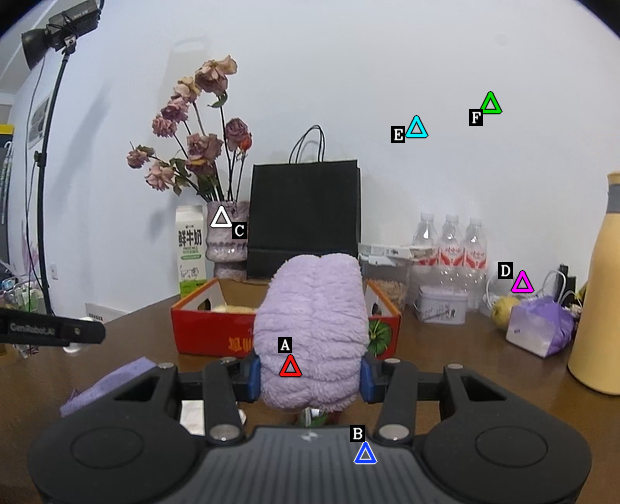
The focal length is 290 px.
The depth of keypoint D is 60.0 centimetres.
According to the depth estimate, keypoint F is 53.1 centimetres from the camera.
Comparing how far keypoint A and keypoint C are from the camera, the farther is keypoint C.
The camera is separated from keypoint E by 60.5 centimetres.
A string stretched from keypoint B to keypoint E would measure 73.6 centimetres.
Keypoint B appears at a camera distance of 4.9 centimetres.
